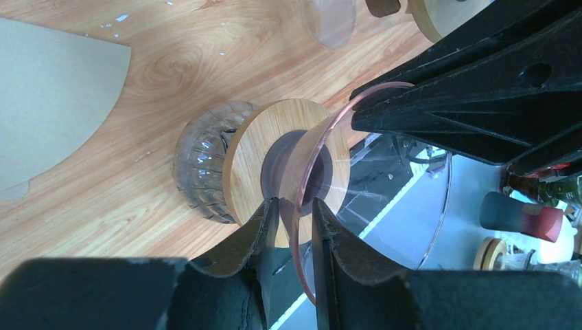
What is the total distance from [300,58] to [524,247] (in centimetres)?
71.5

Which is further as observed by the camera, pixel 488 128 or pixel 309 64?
pixel 309 64

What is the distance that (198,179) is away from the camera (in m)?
0.232

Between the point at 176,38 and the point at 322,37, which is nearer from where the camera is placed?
the point at 176,38

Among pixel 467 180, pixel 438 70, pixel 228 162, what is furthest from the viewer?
pixel 467 180

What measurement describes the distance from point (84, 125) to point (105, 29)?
0.070 m

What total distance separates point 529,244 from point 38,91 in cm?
88.9

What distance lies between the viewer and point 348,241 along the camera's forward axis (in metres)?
0.090

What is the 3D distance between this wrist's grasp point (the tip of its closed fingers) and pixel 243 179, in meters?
0.048

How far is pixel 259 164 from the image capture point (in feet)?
0.625

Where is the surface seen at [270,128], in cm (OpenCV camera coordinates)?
(-1.6, -2.5, 19.1)

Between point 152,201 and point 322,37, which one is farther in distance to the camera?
point 322,37

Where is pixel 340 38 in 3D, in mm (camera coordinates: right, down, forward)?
(51, -149, 342)

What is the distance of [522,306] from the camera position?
0.104 feet

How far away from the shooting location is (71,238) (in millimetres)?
215

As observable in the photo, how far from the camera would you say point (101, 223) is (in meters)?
0.225

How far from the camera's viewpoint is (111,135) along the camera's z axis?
0.220m

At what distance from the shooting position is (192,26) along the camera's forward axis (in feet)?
0.798

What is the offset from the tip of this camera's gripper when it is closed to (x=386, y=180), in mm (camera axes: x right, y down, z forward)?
(60, -9, 42)

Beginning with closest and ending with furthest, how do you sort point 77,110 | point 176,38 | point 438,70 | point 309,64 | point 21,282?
point 21,282
point 438,70
point 77,110
point 176,38
point 309,64

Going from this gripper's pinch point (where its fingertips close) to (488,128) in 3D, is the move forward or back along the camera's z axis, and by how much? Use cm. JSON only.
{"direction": "back", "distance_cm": 2.0}

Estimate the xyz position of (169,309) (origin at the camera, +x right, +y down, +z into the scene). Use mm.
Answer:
(-13, 15, 31)

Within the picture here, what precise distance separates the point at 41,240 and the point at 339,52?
1.071ft

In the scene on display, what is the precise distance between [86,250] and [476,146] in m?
0.271

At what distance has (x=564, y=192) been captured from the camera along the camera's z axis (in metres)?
0.638

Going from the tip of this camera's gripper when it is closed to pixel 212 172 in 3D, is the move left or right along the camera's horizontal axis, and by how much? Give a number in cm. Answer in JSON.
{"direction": "left", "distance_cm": 6.3}

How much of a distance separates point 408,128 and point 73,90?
0.718 ft
